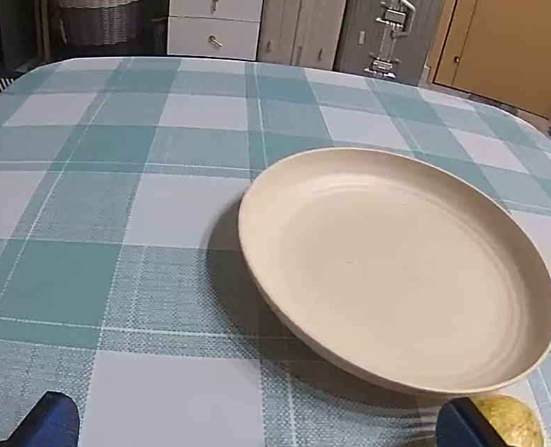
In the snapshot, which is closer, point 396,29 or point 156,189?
point 156,189

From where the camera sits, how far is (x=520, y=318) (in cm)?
22.9

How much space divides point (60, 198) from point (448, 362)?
0.259 m

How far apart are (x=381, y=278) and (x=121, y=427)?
0.528 ft

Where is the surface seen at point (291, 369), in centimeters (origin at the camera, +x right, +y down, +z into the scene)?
(0.8, 6.7, 19.3)

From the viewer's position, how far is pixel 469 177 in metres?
0.372

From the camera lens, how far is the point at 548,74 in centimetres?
202.3

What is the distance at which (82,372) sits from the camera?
173 millimetres

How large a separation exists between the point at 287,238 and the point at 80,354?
133 mm

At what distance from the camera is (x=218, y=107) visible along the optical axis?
0.402 meters

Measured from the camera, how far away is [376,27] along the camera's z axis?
58.07 inches

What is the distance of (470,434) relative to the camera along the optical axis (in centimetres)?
8.8

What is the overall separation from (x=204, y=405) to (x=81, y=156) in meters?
0.223

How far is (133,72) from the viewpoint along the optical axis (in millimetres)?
454

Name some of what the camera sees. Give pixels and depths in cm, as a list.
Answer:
- plate [398, 268]: 25.3 cm

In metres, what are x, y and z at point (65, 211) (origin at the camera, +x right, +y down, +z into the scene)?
(-0.135, -0.010, 0.257)

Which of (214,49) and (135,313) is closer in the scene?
(135,313)

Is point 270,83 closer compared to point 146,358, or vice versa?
point 146,358
